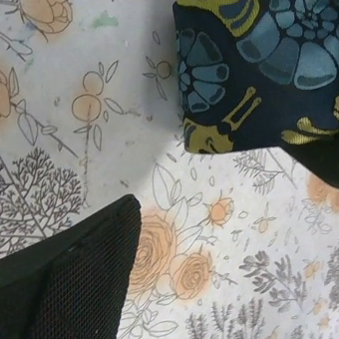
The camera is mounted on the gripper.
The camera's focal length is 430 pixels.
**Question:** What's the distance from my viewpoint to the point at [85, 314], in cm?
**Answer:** 10.6cm

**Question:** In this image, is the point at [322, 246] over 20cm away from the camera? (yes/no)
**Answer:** yes

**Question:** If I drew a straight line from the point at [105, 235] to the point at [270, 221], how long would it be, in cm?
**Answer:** 18.8cm

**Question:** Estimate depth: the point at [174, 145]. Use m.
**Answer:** 0.213m

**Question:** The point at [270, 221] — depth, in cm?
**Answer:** 28.5cm

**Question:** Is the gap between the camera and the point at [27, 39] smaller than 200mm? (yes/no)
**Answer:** yes

